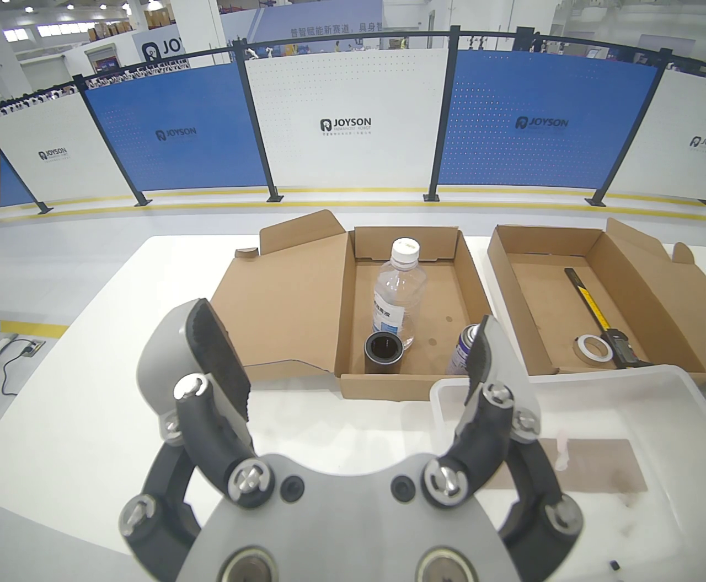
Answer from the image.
The estimated depth of the surface at (258, 161) from the camera is 233 centimetres.
The distance between the camera and the surface at (493, 291) comes out to 48 centimetres.
Out of the surface at (338, 217) and the surface at (615, 483), closest to the camera is the surface at (615, 483).
The depth of the surface at (265, 526) is 5 centimetres.
The surface at (626, 153) has a depth from the camera of 187 centimetres.
